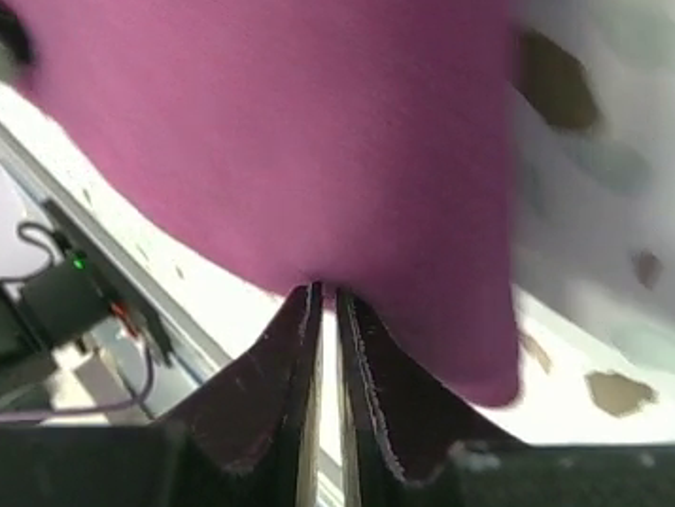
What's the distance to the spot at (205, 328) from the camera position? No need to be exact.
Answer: 46 cm
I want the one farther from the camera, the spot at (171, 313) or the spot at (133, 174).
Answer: the spot at (171, 313)
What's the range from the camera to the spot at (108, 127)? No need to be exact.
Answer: 21 cm
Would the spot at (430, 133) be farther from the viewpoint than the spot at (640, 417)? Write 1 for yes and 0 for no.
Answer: 0
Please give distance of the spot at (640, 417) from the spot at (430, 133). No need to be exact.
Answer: 7 cm
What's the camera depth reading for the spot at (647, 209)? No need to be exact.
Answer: 12 cm
